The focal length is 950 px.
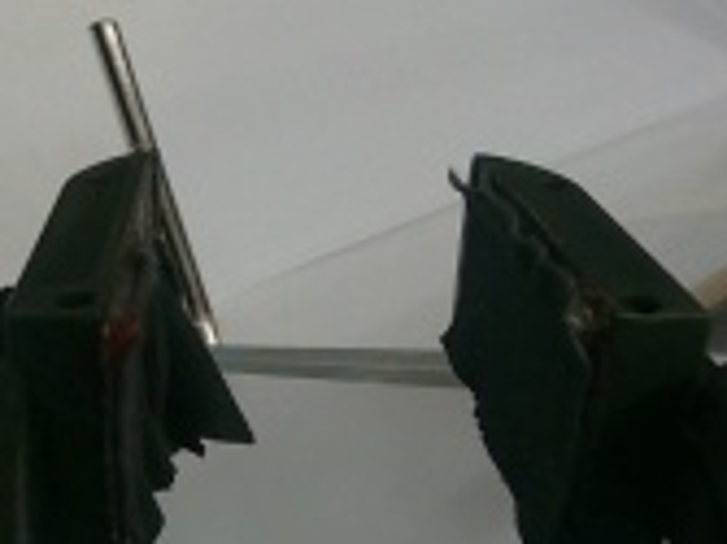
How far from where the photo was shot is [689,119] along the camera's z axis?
13.70 inches

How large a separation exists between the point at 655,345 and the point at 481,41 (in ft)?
0.93

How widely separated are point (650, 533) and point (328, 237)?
6.65 inches

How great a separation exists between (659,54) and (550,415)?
0.33 meters

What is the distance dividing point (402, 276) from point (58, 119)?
100mm

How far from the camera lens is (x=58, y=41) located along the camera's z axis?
269mm

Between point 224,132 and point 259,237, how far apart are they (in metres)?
0.04

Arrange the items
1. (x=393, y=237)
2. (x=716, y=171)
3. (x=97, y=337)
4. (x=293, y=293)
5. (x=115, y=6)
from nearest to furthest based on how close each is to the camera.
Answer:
1. (x=97, y=337)
2. (x=293, y=293)
3. (x=393, y=237)
4. (x=115, y=6)
5. (x=716, y=171)

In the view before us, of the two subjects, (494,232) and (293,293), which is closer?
(494,232)

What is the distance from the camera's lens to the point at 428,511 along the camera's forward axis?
0.20 meters

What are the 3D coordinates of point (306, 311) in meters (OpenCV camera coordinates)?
(-0.014, 0.009, 0.227)

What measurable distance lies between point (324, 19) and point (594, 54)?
107mm

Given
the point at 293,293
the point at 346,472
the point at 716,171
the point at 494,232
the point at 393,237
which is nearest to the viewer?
the point at 494,232

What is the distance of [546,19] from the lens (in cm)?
37.3

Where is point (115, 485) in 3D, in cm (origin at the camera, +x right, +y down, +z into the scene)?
(-2.1, 1.8, 7.7)

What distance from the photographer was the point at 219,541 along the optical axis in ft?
0.59

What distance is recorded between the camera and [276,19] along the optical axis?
31.5cm

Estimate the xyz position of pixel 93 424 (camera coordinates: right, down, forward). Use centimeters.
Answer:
(-2.2, 1.2, 7.4)

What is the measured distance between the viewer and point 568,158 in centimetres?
30.8

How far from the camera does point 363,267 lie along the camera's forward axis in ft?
0.80

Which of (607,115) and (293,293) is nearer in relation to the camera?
(293,293)

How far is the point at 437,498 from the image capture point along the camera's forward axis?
0.664ft
